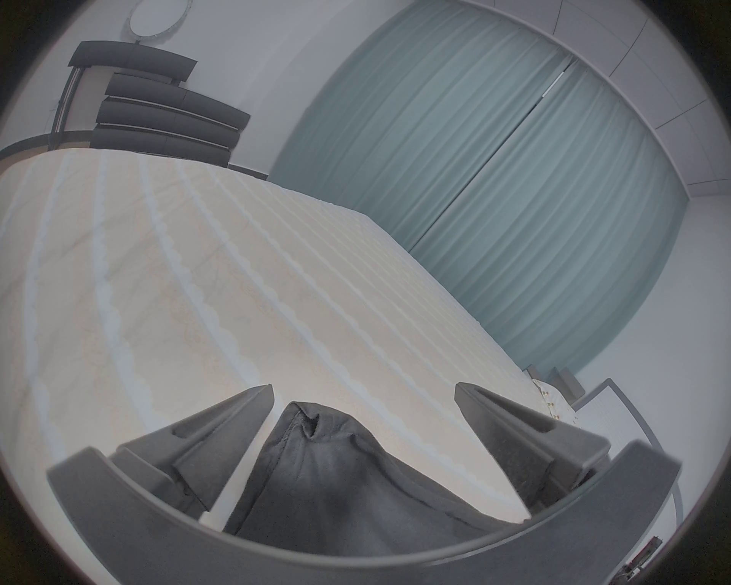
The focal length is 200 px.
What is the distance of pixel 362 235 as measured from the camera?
0.717 metres

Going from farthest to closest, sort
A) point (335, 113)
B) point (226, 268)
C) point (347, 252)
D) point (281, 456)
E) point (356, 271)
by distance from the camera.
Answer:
point (335, 113)
point (347, 252)
point (356, 271)
point (226, 268)
point (281, 456)

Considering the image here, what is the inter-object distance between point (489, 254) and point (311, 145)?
5.764 feet

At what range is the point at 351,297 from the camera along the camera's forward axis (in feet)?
1.068

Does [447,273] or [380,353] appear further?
[447,273]

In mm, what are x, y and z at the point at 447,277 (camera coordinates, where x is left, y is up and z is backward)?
(-581, 103, -1320)

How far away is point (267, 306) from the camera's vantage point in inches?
7.86

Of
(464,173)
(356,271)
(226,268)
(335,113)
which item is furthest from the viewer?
(335,113)

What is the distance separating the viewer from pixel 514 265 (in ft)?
3.706

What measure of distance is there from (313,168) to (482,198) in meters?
1.405

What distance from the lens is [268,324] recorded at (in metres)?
0.185

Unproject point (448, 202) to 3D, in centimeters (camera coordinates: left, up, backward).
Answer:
(-56.9, 61.4, -121.1)

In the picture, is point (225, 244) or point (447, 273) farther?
point (447, 273)

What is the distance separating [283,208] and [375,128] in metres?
1.405

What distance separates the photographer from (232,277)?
19.2cm

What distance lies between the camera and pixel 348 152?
1.406m

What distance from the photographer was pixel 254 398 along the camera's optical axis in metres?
0.073

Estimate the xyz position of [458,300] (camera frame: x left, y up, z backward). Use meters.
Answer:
(-0.662, -0.055, -1.323)

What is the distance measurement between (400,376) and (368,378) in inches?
2.36

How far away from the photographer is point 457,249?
1256mm

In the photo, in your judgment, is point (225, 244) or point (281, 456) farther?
point (225, 244)

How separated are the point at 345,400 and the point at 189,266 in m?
0.207

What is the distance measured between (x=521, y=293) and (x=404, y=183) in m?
1.134
